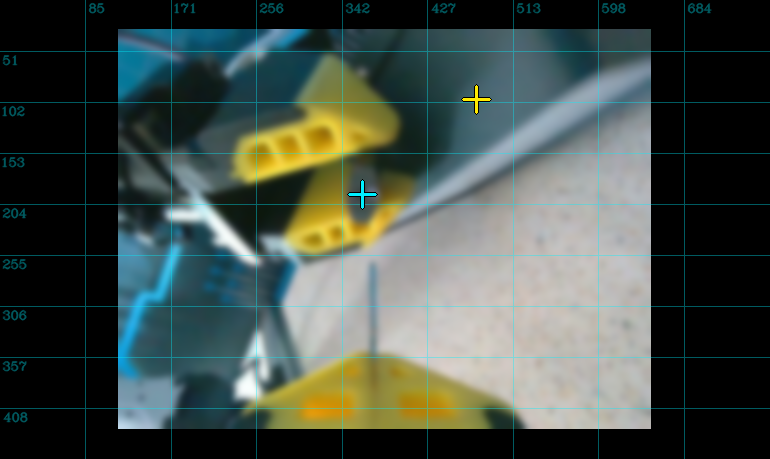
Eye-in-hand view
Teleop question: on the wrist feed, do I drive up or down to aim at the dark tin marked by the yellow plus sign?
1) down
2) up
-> 2) up
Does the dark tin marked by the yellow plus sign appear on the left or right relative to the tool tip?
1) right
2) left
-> 1) right
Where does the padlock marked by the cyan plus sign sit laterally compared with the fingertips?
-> left by 5 millimetres
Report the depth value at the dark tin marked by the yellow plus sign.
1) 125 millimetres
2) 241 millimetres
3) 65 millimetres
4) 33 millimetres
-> 1) 125 millimetres
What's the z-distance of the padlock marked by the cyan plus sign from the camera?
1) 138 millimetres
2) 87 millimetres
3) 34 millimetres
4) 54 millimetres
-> 1) 138 millimetres
